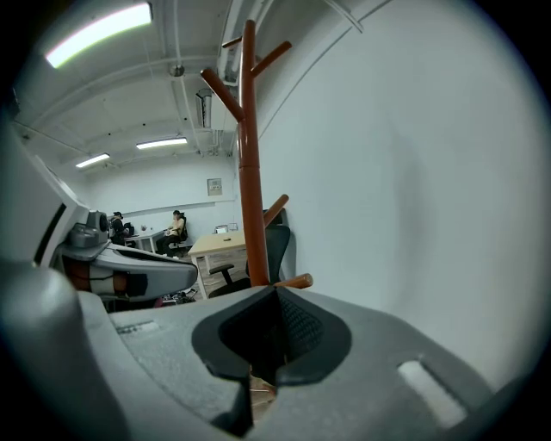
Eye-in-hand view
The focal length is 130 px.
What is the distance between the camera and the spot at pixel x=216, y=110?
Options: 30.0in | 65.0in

65.0in

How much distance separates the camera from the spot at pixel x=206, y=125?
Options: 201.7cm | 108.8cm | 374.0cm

201.7cm

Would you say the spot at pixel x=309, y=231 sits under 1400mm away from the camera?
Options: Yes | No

Yes

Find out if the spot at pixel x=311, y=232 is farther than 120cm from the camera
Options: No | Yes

No

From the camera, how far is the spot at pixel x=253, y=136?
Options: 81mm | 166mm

166mm

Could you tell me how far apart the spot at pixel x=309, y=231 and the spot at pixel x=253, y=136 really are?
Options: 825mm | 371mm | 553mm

825mm

